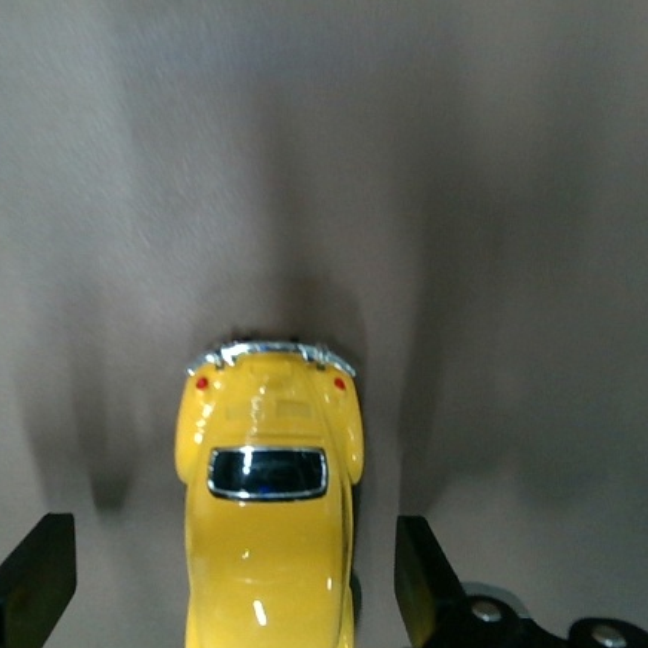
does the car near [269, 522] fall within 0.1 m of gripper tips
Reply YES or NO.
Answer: YES
